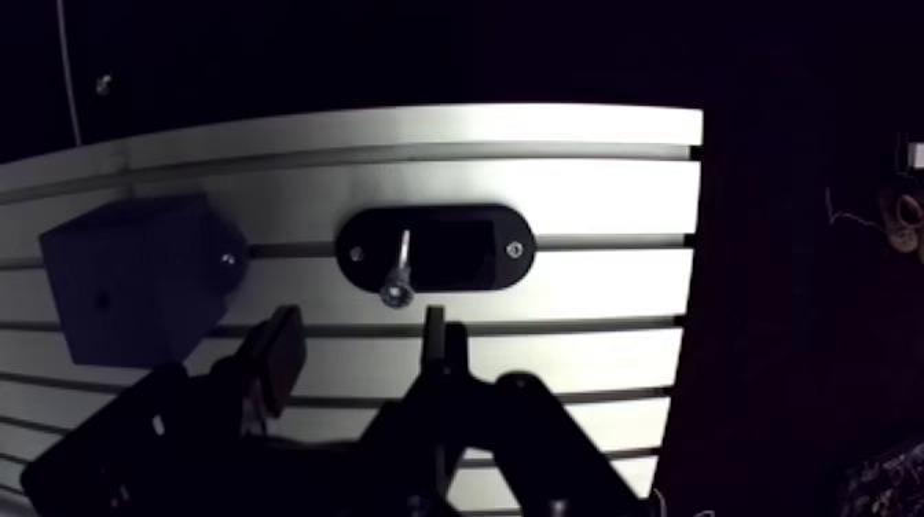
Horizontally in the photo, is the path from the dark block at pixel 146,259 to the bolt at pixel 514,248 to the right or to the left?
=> right
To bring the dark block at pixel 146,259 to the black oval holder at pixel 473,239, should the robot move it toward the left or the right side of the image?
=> right
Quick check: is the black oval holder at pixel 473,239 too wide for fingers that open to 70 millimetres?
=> no
